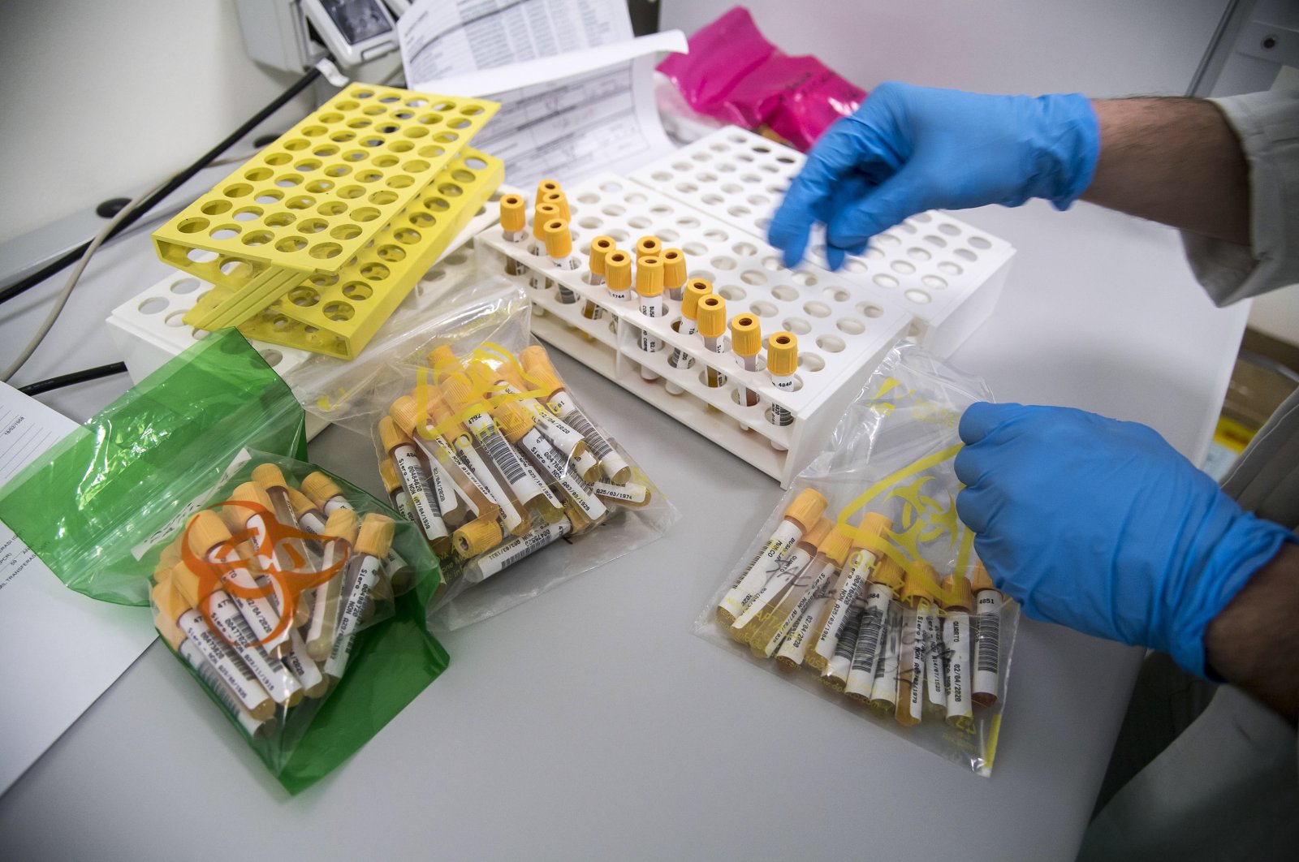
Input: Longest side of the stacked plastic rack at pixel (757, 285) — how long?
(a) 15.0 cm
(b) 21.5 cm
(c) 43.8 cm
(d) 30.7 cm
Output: (d)
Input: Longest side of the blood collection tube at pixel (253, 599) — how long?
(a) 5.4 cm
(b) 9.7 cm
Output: (b)
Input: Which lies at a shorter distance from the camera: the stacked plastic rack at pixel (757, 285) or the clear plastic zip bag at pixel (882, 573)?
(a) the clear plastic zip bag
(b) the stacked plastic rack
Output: (a)
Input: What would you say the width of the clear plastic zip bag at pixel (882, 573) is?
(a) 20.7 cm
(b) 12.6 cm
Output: (b)
